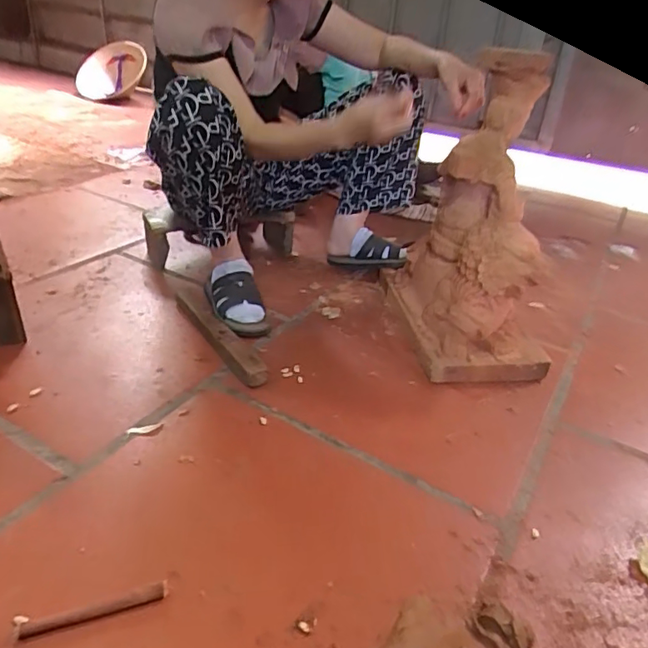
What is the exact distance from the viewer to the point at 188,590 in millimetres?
591

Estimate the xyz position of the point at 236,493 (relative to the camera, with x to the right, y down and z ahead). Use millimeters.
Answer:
(-115, 224, 714)

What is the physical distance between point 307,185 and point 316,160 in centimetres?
8.1

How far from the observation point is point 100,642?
53.9 centimetres

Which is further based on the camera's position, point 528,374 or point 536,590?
point 528,374

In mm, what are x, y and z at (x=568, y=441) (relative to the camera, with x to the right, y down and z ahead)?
(390, 187, 860)

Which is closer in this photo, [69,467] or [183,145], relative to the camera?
[69,467]

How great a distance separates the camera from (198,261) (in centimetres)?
125.1

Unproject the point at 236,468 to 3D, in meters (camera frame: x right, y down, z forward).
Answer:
(-0.121, 0.200, 0.748)

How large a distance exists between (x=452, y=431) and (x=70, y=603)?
1.835 feet

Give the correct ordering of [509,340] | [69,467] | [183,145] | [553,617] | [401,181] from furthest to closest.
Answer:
[401,181], [509,340], [183,145], [69,467], [553,617]

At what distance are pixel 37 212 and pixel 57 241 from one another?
22.9cm

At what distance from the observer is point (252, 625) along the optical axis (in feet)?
1.860

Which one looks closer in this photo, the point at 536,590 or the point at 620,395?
the point at 536,590

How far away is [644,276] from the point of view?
53.90 inches

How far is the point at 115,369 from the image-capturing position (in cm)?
92.1

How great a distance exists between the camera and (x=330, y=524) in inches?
26.50

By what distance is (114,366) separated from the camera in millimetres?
926

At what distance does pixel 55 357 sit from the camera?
3.042ft

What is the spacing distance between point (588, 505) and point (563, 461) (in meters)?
0.088

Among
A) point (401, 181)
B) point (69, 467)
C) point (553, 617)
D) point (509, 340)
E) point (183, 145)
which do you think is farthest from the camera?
point (401, 181)

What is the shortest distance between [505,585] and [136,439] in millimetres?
525

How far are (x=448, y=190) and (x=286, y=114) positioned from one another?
0.450m
